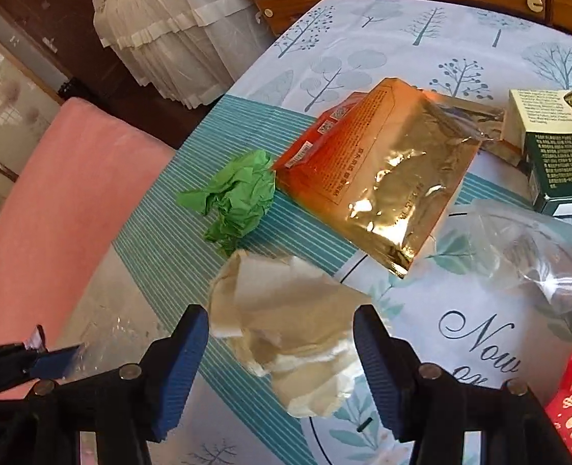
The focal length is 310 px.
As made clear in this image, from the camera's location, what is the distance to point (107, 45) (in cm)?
169.9

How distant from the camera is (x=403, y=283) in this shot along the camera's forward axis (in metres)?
0.18

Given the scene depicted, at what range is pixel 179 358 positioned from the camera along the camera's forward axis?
8.4cm

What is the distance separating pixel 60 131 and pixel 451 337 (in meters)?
1.73

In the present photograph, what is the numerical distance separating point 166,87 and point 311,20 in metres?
1.60

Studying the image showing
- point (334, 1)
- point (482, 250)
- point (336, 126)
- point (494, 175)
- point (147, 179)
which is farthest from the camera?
point (147, 179)

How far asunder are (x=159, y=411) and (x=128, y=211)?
589mm

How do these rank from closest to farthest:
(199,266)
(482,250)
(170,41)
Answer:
(482,250), (199,266), (170,41)

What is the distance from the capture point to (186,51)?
1195 mm

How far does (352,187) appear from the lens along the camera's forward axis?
7.58 inches

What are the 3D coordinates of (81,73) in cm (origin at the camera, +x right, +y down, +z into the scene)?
(-201.1, -155.2, 231.9)

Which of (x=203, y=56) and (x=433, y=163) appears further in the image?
(x=203, y=56)

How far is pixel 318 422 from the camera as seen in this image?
0.16 meters

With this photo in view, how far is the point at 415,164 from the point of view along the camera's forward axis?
170 mm

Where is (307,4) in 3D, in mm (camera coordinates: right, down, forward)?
(61, -622, 695)

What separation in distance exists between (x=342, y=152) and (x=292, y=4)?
2.592 feet

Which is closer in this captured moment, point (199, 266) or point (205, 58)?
point (199, 266)

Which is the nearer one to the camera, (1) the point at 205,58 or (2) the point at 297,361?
(2) the point at 297,361

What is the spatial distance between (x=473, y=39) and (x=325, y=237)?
257 millimetres

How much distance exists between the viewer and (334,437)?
15.6 cm

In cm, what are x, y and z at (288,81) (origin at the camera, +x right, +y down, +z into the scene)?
(0.3, -16.4, 31.5)

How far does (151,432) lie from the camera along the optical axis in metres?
0.06

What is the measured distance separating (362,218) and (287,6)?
0.86 metres
